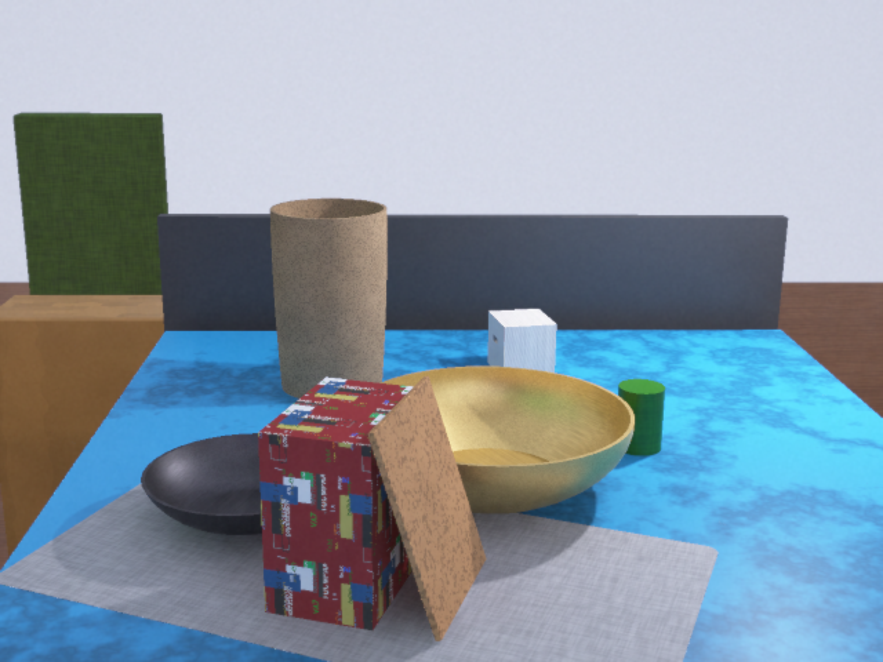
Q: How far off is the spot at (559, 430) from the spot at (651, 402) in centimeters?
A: 9 centimeters
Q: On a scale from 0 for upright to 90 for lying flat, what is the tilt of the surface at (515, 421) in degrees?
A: 49 degrees
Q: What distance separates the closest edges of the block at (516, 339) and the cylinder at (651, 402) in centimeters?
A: 19 centimeters
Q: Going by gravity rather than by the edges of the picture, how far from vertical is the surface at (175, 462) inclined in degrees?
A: 33 degrees
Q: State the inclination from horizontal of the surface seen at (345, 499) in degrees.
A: 90 degrees
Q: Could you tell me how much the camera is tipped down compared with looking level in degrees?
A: 16 degrees
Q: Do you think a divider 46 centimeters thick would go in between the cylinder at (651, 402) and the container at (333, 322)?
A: no
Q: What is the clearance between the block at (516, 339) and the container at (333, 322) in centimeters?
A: 13 centimeters
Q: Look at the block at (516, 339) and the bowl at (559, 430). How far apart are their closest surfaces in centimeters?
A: 15 centimeters
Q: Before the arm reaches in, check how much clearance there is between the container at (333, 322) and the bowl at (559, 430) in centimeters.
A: 12 centimeters
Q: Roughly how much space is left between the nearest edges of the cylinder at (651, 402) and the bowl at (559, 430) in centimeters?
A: 2 centimeters
